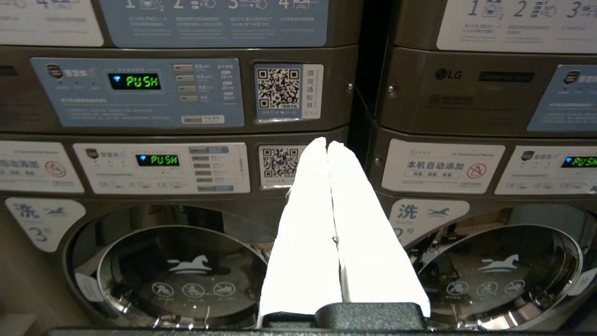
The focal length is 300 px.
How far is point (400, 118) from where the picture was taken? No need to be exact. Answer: Around 49 cm
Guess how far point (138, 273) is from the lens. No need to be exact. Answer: Around 72 cm
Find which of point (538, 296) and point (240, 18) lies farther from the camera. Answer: Point (538, 296)
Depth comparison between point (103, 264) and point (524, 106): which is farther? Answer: Point (103, 264)
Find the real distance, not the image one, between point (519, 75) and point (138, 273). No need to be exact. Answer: Around 84 cm
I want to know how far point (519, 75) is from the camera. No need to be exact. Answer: Around 44 cm
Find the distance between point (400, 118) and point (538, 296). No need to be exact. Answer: Around 69 cm
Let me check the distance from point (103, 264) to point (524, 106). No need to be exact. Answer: Around 89 cm
